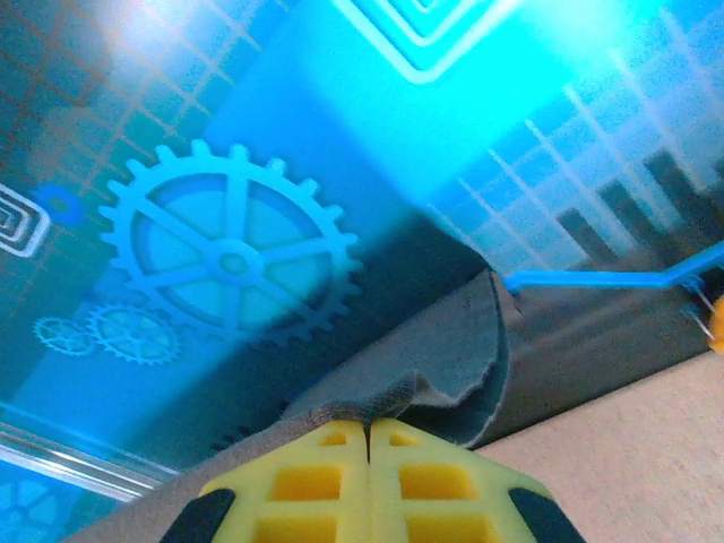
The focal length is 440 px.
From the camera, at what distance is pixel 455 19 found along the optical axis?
0.324m

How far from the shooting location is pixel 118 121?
0.390m

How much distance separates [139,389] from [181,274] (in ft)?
0.886

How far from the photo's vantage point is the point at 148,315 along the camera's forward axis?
0.556 m

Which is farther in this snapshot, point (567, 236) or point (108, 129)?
point (567, 236)

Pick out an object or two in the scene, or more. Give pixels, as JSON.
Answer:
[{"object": "curled grey hem", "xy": [453, 345]}]

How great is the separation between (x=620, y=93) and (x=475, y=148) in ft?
0.388

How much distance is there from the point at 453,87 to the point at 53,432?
33.38 inches

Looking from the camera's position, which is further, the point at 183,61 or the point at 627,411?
the point at 627,411

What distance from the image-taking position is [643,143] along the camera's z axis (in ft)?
1.229

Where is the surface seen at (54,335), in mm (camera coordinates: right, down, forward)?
(-416, 80, 591)

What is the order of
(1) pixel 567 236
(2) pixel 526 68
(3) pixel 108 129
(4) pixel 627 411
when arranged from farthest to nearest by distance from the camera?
(4) pixel 627 411, (1) pixel 567 236, (3) pixel 108 129, (2) pixel 526 68

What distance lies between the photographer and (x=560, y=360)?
1.847 ft

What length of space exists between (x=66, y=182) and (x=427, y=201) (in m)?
0.356

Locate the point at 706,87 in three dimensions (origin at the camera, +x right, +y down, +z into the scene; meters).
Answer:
(0.268, -0.147, 0.342)

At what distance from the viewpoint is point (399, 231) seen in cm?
45.2

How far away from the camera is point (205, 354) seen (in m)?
0.604

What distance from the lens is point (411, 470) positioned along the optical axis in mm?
71
